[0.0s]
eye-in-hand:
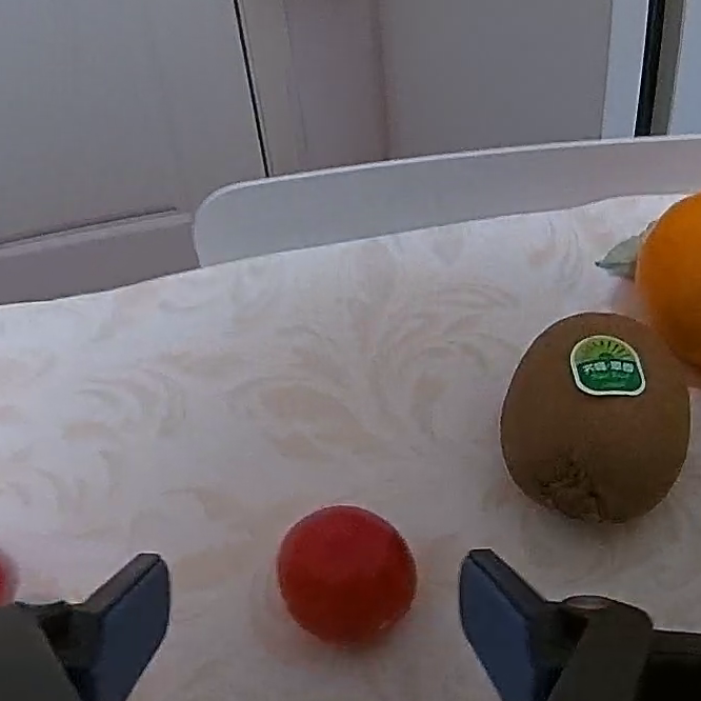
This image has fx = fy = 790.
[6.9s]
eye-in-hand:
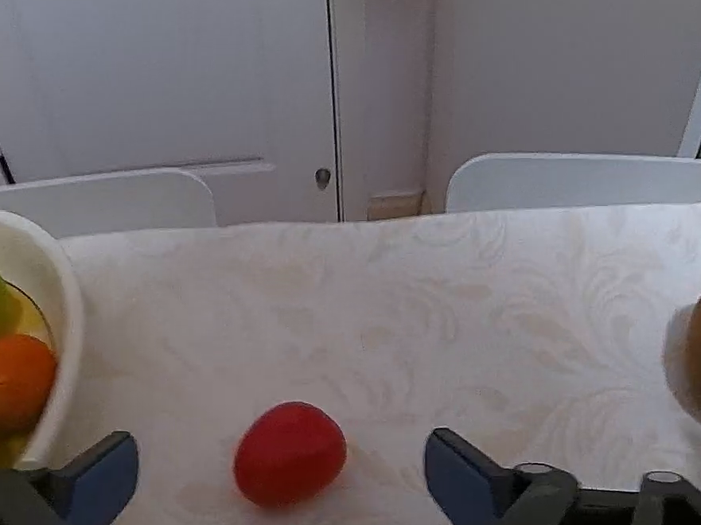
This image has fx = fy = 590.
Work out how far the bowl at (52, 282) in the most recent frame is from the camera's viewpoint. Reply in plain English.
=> It's 225 millimetres away.
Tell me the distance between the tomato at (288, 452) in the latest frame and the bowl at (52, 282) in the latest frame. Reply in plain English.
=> Looks like 121 millimetres.
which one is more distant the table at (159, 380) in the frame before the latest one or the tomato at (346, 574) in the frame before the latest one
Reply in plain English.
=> The table is more distant.
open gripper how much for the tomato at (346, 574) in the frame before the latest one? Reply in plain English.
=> I'd say 33 millimetres.
